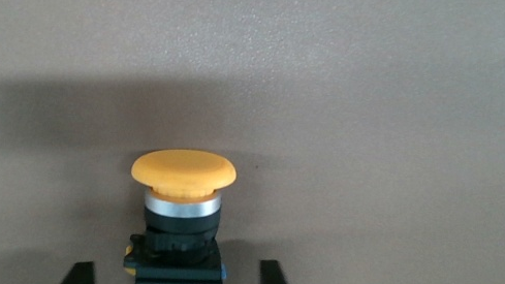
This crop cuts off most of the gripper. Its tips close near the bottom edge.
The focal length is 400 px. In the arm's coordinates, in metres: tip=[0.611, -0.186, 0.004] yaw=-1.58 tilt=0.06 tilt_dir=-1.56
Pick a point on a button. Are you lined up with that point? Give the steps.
Button: at (178, 265)
Where the gripper would land: (176, 277)
Gap right in the image ≈ 0.001 m
Gap up in the image ≈ 0.016 m
Image right, in the arm's axes = (cos(yaw), sin(yaw)) = (cos(-1.58), sin(-1.58)) = (-0.009, -1.000)
Image up, in the arm's axes = (-sin(yaw), cos(yaw)) = (1.000, -0.009)
Move = gap right × image right + gap up × image up = 0.001 × (-0.009, -1.000) + 0.016 × (1.000, -0.009) = (0.016, -0.001) m
Goal = tip + move = (0.611, -0.186) + (0.016, -0.001) = (0.627, -0.187) m
Distance to move = √(0.016² + (-0.001)²) = 0.016 m
Lined up (within 0.02 m)? 0.016 < 0.02, so yes
